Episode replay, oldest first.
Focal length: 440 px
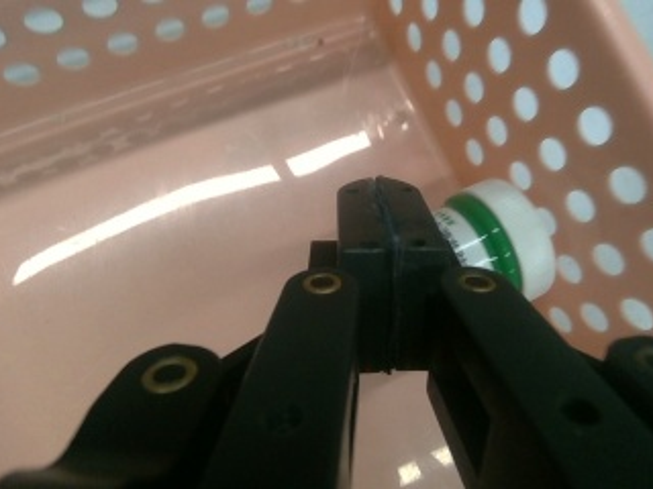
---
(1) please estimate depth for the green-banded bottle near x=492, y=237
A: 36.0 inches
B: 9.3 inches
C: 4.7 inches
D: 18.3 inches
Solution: C
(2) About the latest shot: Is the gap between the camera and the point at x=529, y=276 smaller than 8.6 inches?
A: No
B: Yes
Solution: B
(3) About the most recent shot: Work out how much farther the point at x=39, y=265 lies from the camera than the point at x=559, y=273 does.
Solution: 0.8 inches.
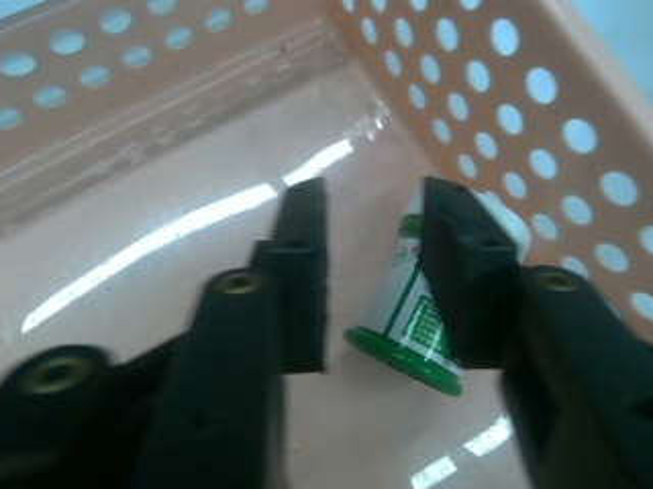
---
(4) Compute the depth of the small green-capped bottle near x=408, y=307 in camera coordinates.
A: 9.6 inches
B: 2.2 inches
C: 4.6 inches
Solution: C
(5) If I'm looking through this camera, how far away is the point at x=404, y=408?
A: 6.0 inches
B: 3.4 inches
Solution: A
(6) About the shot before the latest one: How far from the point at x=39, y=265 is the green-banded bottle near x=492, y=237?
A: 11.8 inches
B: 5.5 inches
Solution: B
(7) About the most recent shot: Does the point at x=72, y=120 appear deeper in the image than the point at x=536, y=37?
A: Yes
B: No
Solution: A
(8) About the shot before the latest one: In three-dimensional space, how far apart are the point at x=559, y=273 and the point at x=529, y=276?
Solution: 0.5 inches.
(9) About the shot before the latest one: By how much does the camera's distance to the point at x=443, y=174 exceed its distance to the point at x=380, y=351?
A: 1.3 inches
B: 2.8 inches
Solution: B
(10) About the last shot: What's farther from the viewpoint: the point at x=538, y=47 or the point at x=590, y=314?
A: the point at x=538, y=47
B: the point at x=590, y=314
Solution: A
